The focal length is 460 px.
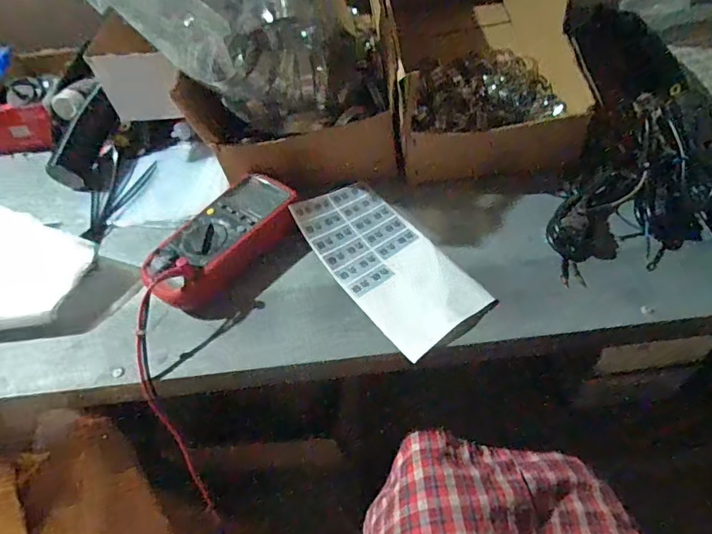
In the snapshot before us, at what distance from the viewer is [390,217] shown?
1.721 feet

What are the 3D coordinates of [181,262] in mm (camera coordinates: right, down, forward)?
(-165, -4, 446)

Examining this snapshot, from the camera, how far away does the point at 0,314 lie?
525 millimetres

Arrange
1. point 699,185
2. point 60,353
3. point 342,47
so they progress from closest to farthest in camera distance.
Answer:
point 699,185 < point 60,353 < point 342,47

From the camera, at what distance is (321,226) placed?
51.0 cm

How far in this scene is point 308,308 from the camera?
465mm

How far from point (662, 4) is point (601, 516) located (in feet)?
2.361

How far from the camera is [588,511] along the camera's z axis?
45.0cm

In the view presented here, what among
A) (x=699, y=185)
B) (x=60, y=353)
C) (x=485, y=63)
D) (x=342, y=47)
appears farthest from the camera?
(x=485, y=63)

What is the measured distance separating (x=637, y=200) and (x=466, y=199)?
0.592ft

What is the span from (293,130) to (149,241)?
0.220m

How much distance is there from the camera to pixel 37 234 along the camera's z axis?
53.2 centimetres

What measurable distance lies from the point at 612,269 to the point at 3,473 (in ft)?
2.733

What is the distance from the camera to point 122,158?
0.638 meters

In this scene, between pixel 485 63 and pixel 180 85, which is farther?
pixel 485 63

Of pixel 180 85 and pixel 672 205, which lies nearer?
pixel 672 205

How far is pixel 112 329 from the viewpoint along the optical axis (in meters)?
0.479

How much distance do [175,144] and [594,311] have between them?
1.934 ft

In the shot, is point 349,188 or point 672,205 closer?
point 672,205

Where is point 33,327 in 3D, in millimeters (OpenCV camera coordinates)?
(-353, 66, 528)

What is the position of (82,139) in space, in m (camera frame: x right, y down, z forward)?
(-0.365, -0.171, 0.639)

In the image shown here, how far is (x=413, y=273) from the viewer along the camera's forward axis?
468 mm

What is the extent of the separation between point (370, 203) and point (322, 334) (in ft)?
0.575
